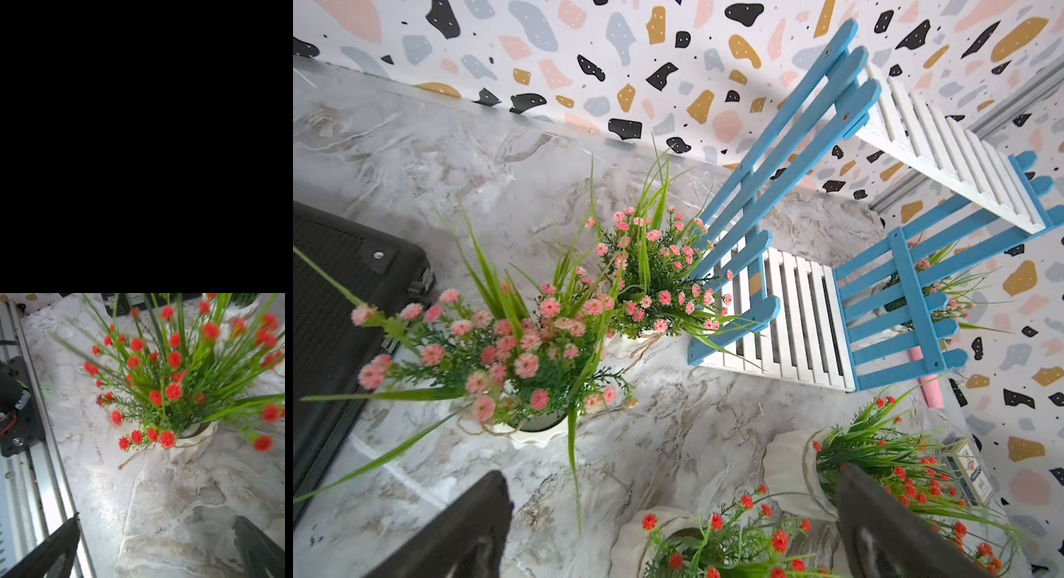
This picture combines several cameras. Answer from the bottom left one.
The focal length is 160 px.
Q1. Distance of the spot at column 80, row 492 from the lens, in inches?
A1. 9.7 inches.

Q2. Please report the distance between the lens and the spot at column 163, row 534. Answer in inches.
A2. 8.2 inches.

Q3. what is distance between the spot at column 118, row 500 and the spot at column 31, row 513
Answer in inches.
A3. 5.1 inches.

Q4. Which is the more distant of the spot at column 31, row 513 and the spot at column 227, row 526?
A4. The spot at column 31, row 513.

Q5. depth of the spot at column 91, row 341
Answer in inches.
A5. 13.7 inches.

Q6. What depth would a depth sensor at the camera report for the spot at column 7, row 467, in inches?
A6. 11.0 inches.

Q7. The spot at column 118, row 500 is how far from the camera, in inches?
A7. 9.1 inches.

